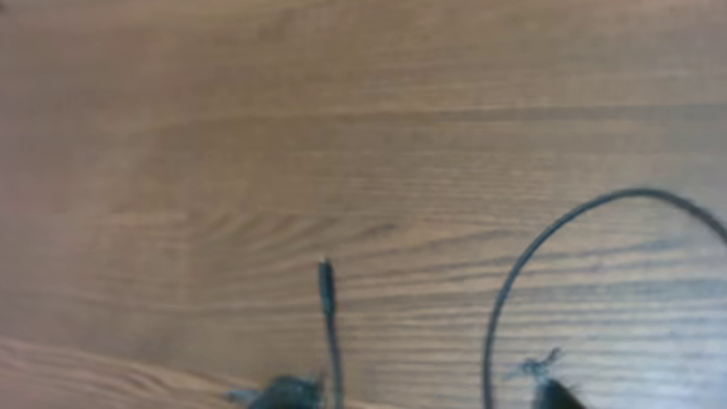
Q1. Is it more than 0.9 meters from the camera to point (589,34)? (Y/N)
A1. N.

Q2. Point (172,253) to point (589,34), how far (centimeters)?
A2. They're about 36.1 centimeters apart.

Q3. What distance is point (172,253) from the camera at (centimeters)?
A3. Depth: 49.2 centimeters.

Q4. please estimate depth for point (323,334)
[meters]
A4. Estimated at 0.402 meters.

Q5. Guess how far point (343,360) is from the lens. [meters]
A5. 0.388 meters, roughly.

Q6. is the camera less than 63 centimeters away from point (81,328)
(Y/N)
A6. Y.

